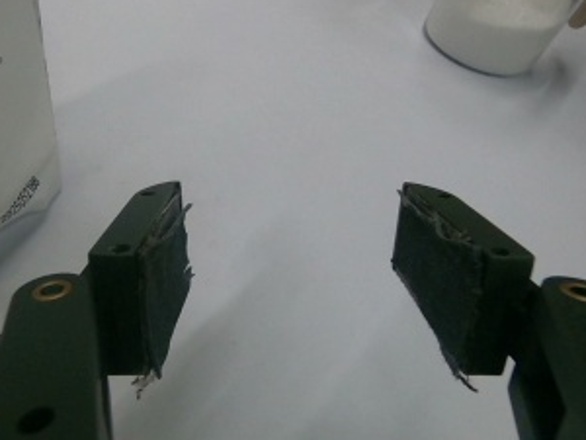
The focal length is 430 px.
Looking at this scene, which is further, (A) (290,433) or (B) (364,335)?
(B) (364,335)

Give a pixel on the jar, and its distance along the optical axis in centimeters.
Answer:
(499, 28), 26.5 centimeters

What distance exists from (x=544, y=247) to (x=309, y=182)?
11.1 cm

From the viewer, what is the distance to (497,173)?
0.23m

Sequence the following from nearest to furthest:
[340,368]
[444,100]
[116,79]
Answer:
[340,368], [116,79], [444,100]

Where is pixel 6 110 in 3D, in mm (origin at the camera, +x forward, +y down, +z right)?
(120, -33, -85)

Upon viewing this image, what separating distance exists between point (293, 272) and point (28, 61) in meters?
0.11

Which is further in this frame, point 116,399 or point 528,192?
point 528,192

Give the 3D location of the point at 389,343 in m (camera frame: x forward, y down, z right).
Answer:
(0.151, 0.043, 0.034)

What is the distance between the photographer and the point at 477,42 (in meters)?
0.28

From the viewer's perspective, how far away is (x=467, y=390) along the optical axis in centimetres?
14.8

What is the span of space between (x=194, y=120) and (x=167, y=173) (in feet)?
0.12

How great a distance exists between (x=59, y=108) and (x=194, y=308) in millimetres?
113

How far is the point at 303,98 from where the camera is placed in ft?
0.75

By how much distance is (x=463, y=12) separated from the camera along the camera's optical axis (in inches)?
10.70

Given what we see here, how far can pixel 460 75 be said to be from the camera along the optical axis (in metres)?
0.28

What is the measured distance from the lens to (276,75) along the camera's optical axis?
0.24 metres

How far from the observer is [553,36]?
0.28 m
